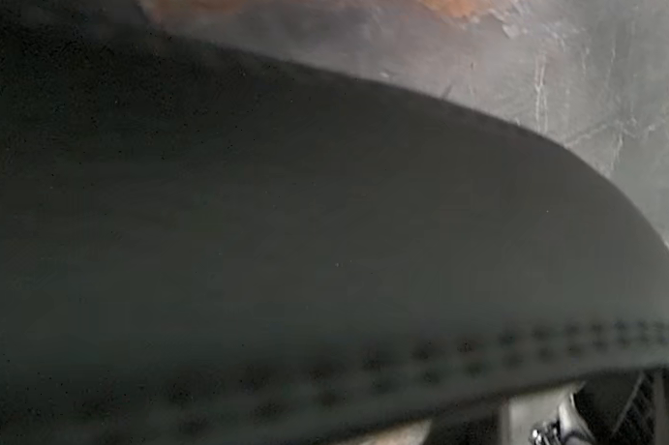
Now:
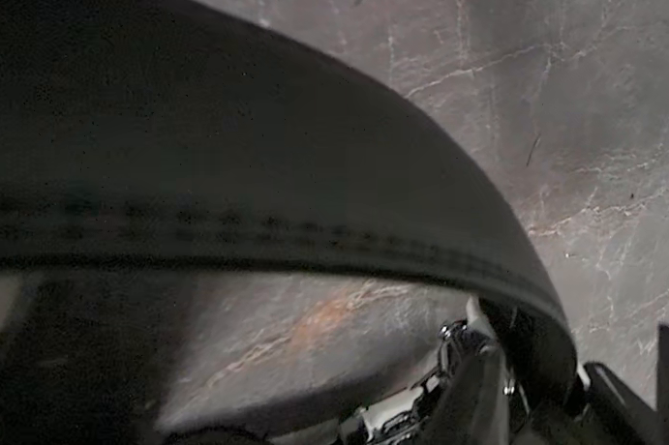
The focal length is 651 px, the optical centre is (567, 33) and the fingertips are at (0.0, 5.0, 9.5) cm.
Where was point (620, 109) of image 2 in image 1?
out of view
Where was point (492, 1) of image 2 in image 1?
[568, 83]
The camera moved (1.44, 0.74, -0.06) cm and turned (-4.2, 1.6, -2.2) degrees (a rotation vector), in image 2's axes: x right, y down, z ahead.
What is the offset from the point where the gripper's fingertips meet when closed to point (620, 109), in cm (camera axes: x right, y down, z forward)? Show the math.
Same point in image 1: out of view, so can't triangulate
Depth ≈ 22.1 cm
Right of the camera ≈ 1.8 cm
Down from the camera ≈ 2.4 cm
Offset = (right, down, depth) − fingertips = (1.8, 2.4, 22.1) − (0.0, 5.0, 9.5) = (1.8, -2.6, 12.6) cm
Between the fingers? no
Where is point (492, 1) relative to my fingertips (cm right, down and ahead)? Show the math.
Same point in image 1: (568, 83)
Lens distortion: small
Corrected for the turn = (568, 83) rotated by (4.2, -1.6, 2.2) degrees = (549, 35)
Shift in x = 549 − 492 = 57 px
Pixels from centre = 549 − 567 = -18 px
Depth = (focal length × move right − pixels from centre × move ahead) / shift = (651 × 1.44 − (-18) × (-0.06)) / 57 = (937.44 − 1.08) / 57 = 936.36 / 57 = 16.4 cm
Right of the camera = (x − centre x) × depth / focal length = (492 − 567) × 16.4 / 651 = -1.9 cm
Down from the camera = (y − centre y) × depth / focal length = (1 − 33) × 16.4 / 651 = -0.8 cm
Offset = (right, down, depth) − fingertips = (-1.9, -0.8, 16.4) − (0.0, 5.0, 9.5) = (-1.9, -5.8, 6.9) cm
Between the fingers? no
